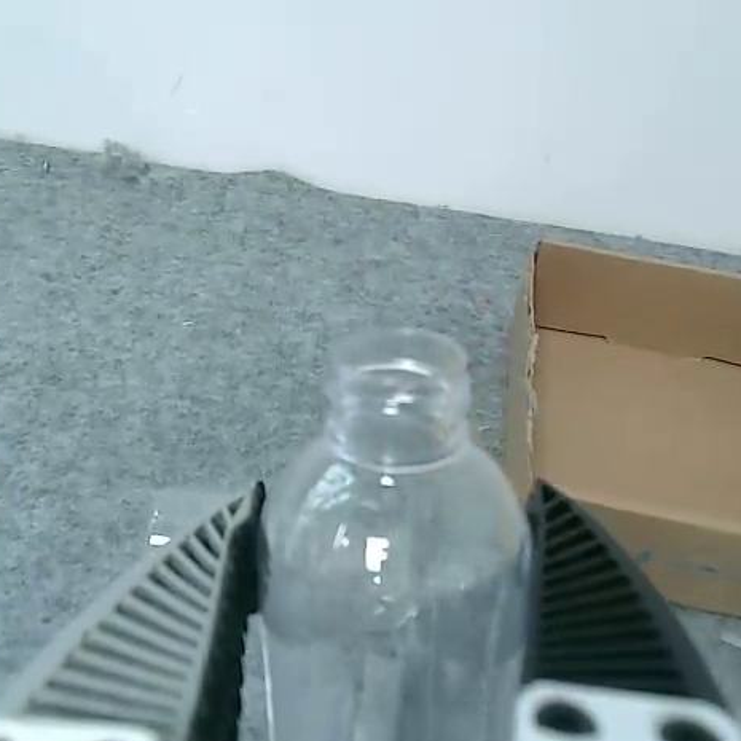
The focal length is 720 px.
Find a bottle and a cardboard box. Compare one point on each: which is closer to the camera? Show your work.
Bottle: at (395, 561), depth ≈ 10.6 cm
Cardboard box: at (692, 402), depth ≈ 39.4 cm
Depths: 10.6 < 39.4
Closer: bottle
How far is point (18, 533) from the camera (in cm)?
28.2
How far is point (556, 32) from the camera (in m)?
0.446
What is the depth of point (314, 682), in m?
0.115
